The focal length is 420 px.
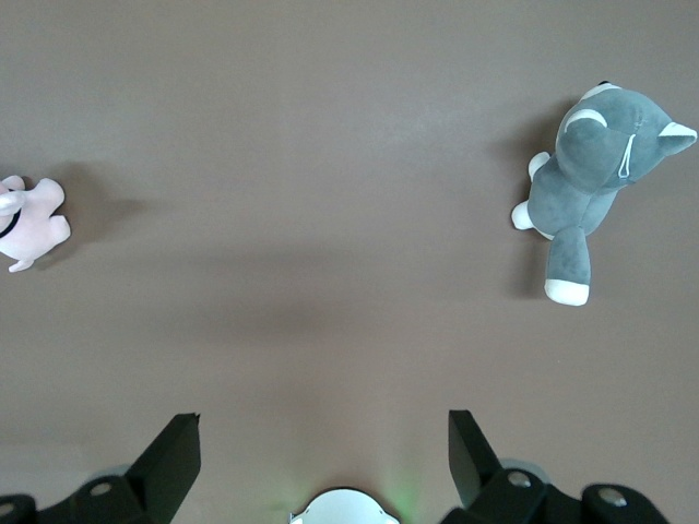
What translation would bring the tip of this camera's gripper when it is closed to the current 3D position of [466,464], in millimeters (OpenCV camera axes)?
(45, -1, -40)

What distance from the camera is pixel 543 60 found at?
58.1 cm

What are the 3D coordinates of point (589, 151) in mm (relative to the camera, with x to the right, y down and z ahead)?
(265, -126, 469)

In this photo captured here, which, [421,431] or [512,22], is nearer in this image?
[512,22]

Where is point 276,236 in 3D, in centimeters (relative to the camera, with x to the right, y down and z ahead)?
(-11.3, -4.1, 63.8)

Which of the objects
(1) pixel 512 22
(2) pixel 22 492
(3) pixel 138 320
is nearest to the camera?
(1) pixel 512 22

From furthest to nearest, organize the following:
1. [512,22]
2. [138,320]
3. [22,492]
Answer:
[22,492]
[138,320]
[512,22]

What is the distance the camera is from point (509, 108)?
1.950ft

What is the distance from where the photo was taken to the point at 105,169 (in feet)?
2.042

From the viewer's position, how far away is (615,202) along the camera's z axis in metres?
0.617

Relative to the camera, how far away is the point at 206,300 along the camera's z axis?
2.167ft

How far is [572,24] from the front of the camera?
0.571 m

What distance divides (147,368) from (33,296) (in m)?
0.212

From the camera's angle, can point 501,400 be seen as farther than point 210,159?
Yes

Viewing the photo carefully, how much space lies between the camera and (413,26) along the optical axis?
57.6cm

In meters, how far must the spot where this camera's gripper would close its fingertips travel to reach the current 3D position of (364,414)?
0.564

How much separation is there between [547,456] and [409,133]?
0.575 meters

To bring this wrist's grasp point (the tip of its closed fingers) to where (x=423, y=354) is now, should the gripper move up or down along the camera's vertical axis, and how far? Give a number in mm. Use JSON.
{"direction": "down", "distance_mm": 84}

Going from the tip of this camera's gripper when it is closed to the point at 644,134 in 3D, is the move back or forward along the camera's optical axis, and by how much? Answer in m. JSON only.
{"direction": "forward", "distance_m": 0.289}

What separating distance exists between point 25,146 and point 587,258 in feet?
2.623

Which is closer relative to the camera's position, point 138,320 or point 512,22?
point 512,22

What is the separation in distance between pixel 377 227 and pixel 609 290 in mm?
371

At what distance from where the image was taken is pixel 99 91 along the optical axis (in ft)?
1.969

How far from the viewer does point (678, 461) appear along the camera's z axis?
0.699 metres

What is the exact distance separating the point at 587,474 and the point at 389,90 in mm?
702

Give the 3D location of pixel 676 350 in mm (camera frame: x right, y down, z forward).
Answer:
(512, 138, 661)

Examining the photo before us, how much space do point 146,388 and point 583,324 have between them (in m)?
0.710
